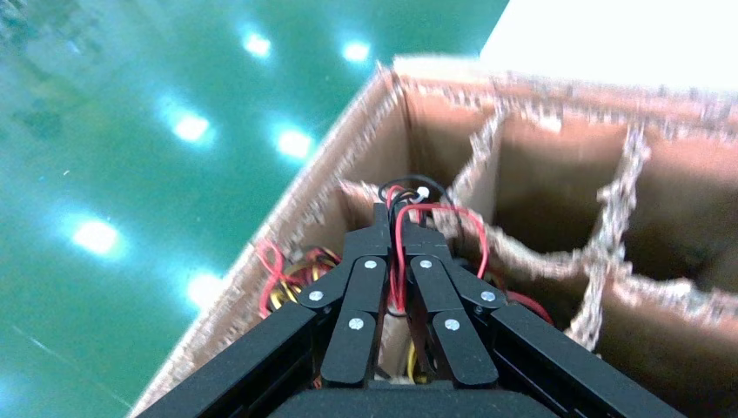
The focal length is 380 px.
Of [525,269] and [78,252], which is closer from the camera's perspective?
[525,269]

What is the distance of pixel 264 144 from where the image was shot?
5.718 ft

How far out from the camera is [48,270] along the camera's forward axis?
5.249 feet

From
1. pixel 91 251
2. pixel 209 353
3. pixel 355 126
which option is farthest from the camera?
pixel 91 251

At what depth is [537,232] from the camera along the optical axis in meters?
0.326

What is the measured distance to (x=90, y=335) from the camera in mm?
1417

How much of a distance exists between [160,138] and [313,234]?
1973mm

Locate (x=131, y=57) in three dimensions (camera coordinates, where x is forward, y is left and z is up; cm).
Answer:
(228.8, 144.8, 94.8)

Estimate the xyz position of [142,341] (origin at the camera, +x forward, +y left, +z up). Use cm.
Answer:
(137.1, 82.9, -46.9)

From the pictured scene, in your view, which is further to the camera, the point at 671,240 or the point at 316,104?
the point at 316,104

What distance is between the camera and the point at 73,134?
6.629 ft

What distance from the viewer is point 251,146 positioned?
1753 millimetres

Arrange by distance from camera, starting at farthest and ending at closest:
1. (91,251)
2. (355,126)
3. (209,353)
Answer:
(91,251)
(355,126)
(209,353)

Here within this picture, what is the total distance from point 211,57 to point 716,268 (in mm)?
2401

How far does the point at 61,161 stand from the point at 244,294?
2.327 meters

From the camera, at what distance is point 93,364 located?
4.462ft

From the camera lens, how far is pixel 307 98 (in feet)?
6.068

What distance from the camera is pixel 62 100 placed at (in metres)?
2.205

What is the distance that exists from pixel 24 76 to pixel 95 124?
915 mm

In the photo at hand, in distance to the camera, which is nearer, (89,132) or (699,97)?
(699,97)

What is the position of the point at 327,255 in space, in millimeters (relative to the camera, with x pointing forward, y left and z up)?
(220, 24, -25)

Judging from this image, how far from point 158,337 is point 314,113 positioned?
113.3 centimetres

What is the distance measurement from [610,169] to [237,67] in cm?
216.9
